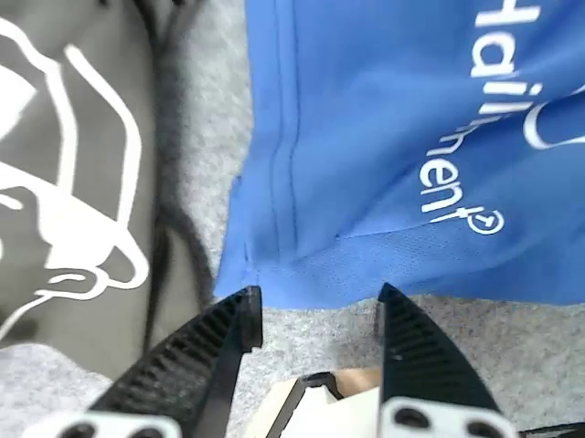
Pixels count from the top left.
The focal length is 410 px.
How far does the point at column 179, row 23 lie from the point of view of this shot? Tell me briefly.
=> Roughly 147 mm.
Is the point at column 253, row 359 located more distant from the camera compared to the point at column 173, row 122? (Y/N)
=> Y
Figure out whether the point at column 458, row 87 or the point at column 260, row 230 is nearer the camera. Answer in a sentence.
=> The point at column 458, row 87 is nearer.
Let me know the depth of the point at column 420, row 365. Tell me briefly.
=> About 88 mm from the camera.
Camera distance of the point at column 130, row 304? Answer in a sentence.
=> The point at column 130, row 304 sits about 174 mm away.
